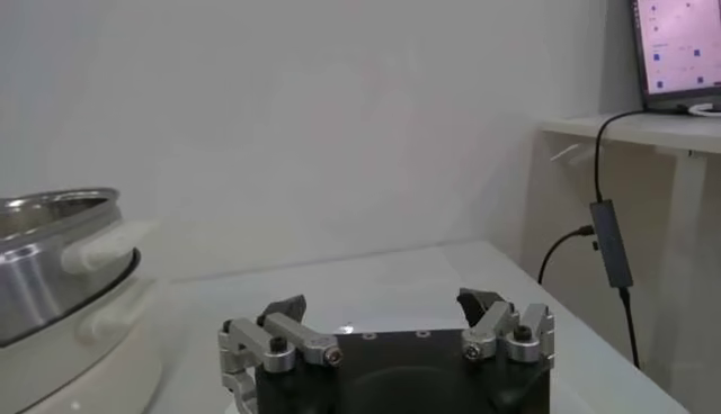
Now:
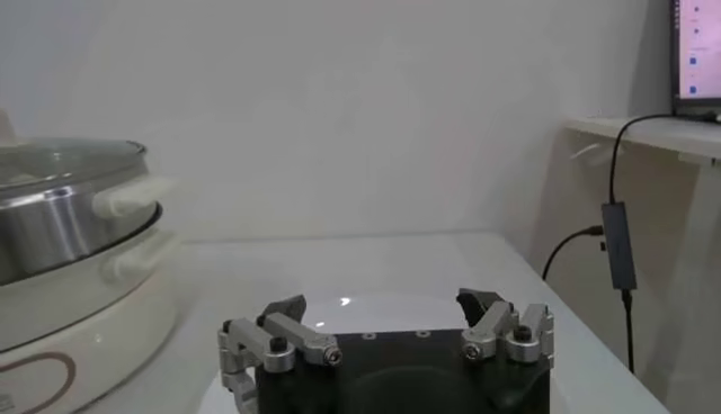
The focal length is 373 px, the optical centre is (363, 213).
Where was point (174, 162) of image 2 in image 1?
[150, 201]
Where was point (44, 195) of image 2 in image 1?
[5, 257]
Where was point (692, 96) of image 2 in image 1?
[660, 90]
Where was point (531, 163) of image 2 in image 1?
[513, 169]
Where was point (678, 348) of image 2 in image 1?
[679, 339]
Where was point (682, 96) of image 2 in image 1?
[650, 91]
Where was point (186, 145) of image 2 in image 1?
[161, 183]
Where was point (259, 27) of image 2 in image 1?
[228, 57]
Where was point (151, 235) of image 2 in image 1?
[130, 286]
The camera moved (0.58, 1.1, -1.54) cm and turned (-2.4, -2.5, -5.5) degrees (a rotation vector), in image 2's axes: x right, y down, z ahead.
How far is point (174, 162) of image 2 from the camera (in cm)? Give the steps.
Match in image 1: (150, 201)
Lens distortion: small
With the camera's turn undone = (150, 201) rotated by (2.4, 2.5, 5.5) degrees = (173, 167)
Disparity in y = 167 - 162 = 5 px, too small to triangulate
Depth: about 69.8 cm
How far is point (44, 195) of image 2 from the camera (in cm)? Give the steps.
Match in image 1: (5, 257)
Lens distortion: small
With the camera's turn undone = (5, 257) rotated by (2.4, 2.5, 5.5) degrees = (34, 208)
Disparity in y = 208 - 195 = 13 px
Pixels from centre = 208 - 213 = -5 px
Depth = (focal length * move down - pixels from centre * move ahead) / disparity = (373 * 1.1 - (-5) * (-1.54)) / 13 = (410.3 - 7.7) / 13 = 402.6 / 13 = 31.0 cm
